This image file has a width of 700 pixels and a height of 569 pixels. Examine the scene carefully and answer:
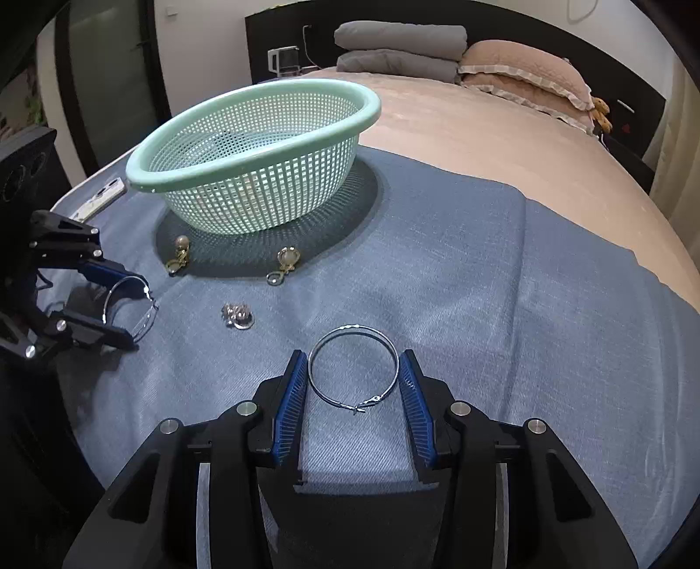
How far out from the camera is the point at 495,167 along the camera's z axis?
0.837 ft

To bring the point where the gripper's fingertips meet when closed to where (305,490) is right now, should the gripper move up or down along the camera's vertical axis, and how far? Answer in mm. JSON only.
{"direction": "down", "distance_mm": 44}

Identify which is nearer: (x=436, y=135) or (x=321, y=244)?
(x=321, y=244)

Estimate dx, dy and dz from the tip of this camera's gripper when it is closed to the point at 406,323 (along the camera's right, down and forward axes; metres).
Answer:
(0.028, -0.020, 0.006)

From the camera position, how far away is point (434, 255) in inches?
6.52

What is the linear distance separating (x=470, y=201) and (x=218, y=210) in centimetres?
19.5

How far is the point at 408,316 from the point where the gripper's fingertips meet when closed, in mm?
39

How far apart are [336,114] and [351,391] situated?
9.55 inches

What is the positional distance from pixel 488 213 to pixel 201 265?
222mm

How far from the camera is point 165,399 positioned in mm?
106

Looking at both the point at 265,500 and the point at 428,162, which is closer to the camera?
the point at 265,500

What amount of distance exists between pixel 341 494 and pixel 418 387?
54 mm

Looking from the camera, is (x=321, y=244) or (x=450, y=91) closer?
(x=321, y=244)

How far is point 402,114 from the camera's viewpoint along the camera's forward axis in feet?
1.244

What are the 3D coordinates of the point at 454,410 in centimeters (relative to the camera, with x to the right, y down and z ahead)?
(3.2, 3.6, 7.2)

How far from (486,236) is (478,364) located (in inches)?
4.08

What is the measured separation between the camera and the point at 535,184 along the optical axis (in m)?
0.239

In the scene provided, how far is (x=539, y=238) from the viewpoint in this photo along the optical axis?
175mm

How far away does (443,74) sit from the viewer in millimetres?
850

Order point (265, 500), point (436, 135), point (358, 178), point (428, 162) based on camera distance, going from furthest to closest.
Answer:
point (436, 135)
point (428, 162)
point (358, 178)
point (265, 500)

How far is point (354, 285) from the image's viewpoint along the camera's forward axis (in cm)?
15.2

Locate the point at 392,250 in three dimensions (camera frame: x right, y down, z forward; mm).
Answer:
(27, -26, 169)

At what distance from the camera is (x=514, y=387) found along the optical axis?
0.356ft

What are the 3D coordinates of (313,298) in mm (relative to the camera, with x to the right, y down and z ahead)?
(-20, 4, 147)

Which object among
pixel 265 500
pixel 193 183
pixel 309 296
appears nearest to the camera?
pixel 265 500

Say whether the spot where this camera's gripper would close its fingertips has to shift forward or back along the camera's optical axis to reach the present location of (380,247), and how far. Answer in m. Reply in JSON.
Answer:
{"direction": "forward", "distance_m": 0.042}

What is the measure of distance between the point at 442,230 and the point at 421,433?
0.145 m
